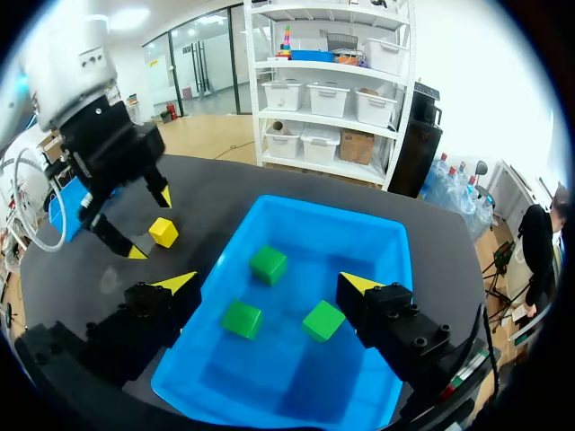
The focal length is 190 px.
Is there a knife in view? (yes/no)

no

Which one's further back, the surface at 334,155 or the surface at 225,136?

surface at 225,136

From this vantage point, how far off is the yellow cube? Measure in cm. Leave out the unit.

24

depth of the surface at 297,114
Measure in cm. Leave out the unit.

122

